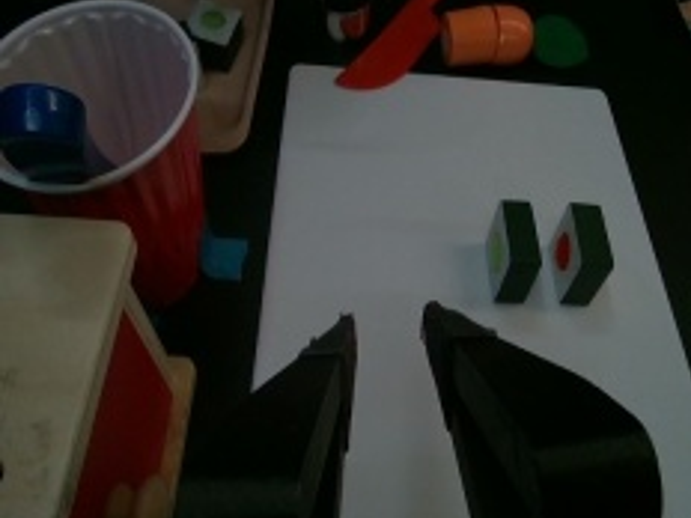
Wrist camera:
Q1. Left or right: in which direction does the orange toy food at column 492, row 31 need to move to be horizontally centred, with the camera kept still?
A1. left

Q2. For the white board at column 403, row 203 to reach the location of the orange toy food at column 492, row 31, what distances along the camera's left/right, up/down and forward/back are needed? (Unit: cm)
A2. 7.0 to the right; 10.2 up; 4.6 forward

